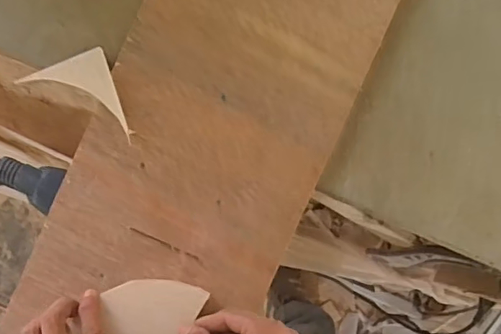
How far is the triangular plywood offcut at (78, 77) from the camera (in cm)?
49.0
